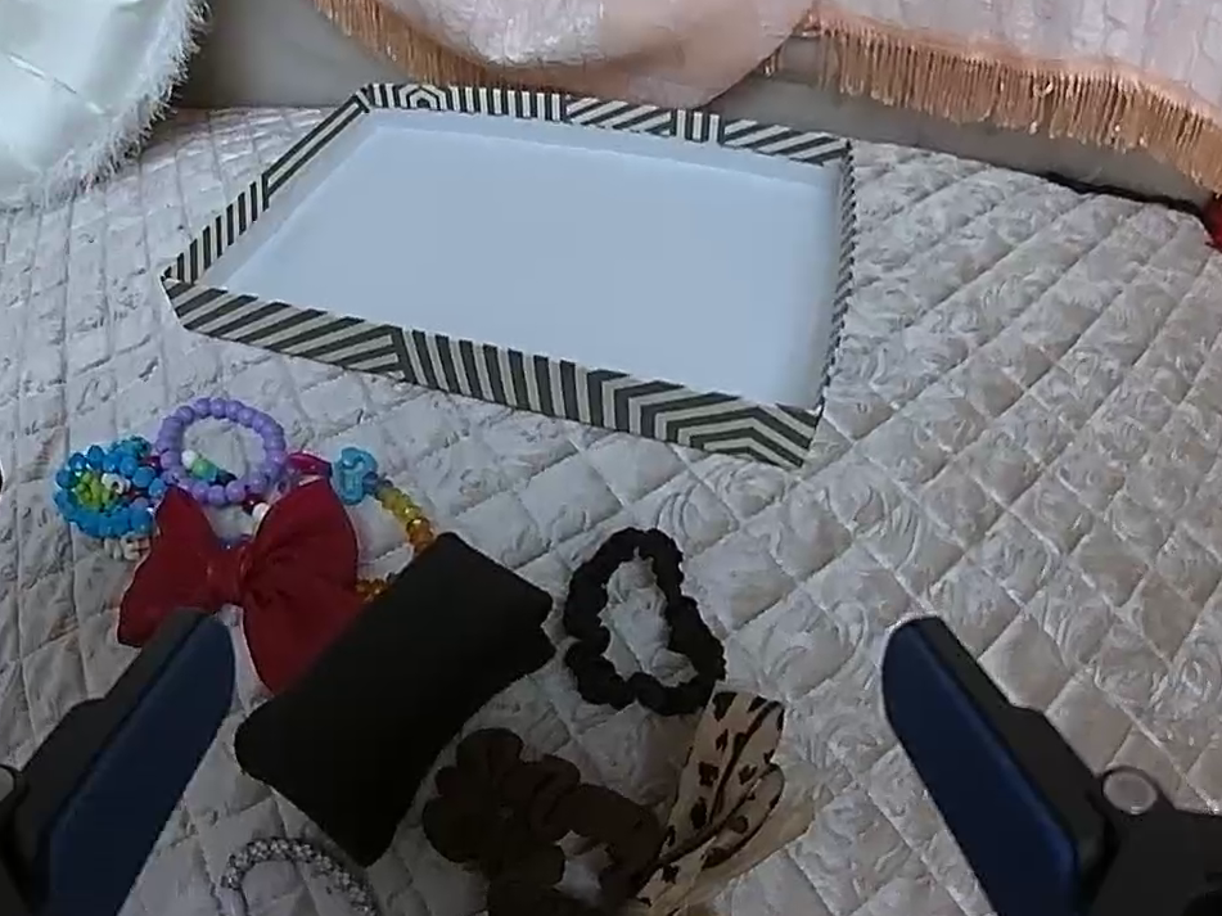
**Which direction, left or right, would you tug the red bow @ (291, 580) to get it farther from the middle of the image?**
left

**Which side edge of the image does the brown scrunchie @ (497, 817) manage to be nearer to than the red bow, left or right?**
right

**If the black scrunchie @ (690, 637) were nudged slightly leftward in the image, would it get farther sideways from the brown scrunchie @ (497, 817)?**
no

